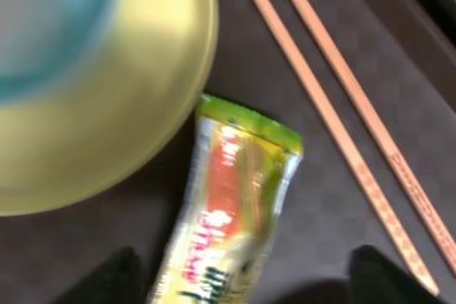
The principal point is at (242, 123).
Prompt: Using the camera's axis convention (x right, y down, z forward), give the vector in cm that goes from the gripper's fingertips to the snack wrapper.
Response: (0.3, -1.7, 9.7)

